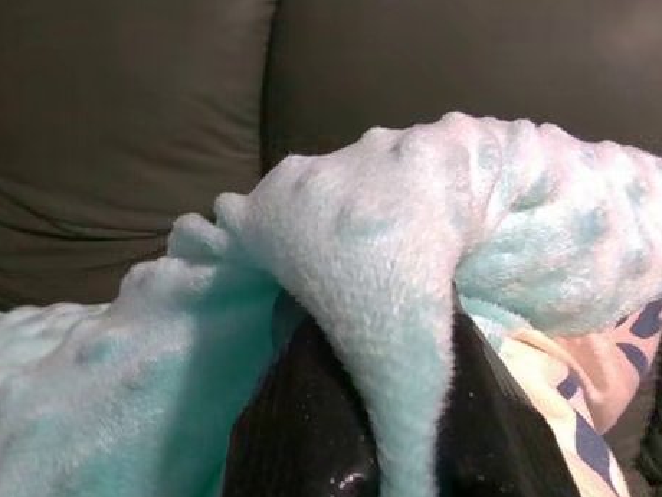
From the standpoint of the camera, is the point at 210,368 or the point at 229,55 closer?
the point at 210,368

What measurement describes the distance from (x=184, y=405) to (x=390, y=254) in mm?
49

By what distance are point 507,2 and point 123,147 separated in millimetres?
541

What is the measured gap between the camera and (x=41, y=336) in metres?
0.175

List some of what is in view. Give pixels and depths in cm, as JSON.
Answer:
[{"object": "patterned underside", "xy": [608, 396], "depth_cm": 14.3}]

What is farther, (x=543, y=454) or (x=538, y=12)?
(x=538, y=12)

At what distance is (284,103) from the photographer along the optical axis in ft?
2.636

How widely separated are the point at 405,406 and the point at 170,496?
0.159ft

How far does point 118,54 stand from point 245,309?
81.3cm

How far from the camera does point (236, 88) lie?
2.674ft

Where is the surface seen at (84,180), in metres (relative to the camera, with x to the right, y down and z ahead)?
(-0.361, -0.098, 0.836)

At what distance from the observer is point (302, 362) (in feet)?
0.211

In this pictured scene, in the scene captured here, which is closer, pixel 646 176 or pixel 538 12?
pixel 646 176

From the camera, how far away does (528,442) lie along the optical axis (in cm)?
6.1

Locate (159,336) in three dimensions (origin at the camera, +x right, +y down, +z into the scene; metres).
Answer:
(-0.031, 0.016, 0.104)

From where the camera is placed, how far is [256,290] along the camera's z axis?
0.099m

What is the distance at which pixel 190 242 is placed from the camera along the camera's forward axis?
0.377 ft

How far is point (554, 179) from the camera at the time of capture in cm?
11.7
